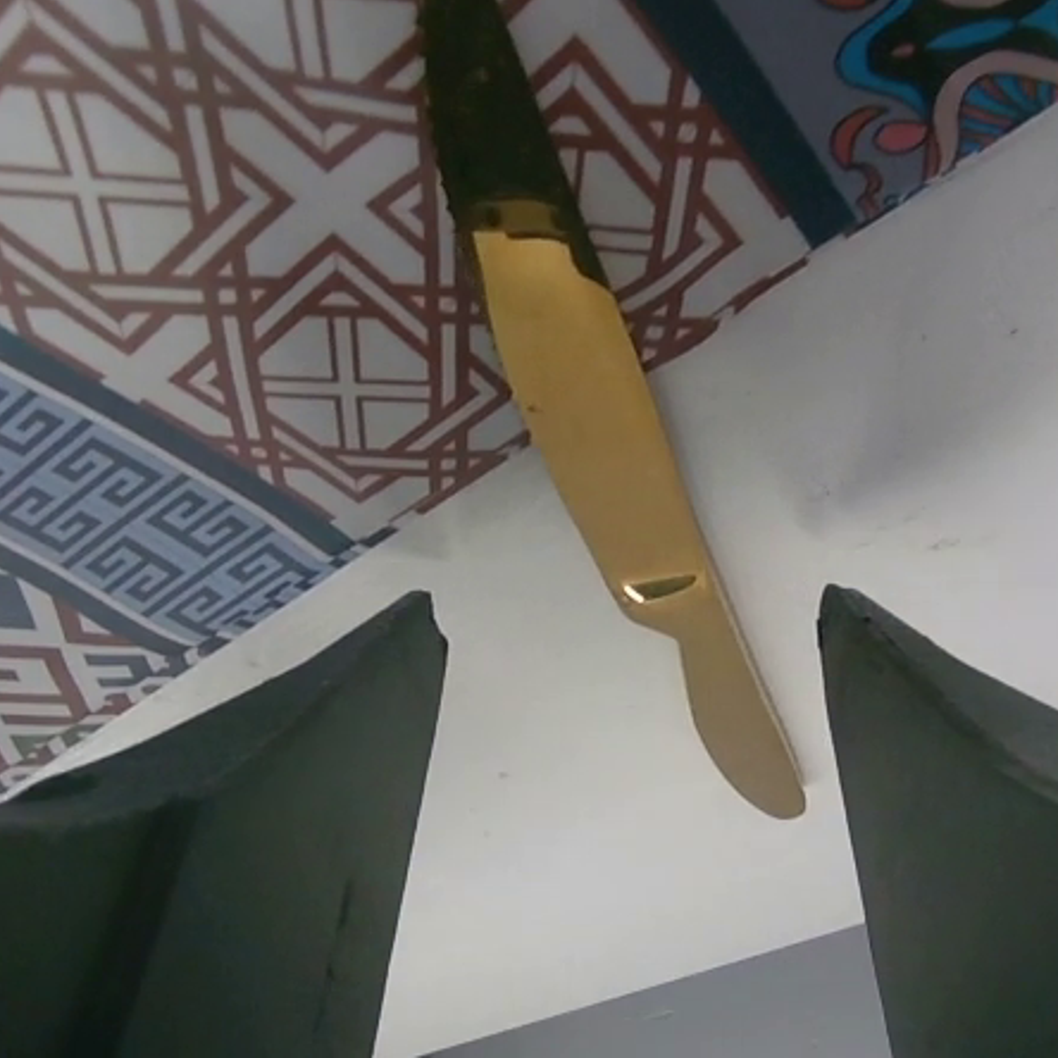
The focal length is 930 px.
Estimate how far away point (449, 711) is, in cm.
19.8
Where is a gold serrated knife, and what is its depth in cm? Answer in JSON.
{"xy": [580, 389], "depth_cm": 12.5}
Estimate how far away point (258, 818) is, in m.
0.077
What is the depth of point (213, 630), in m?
0.168
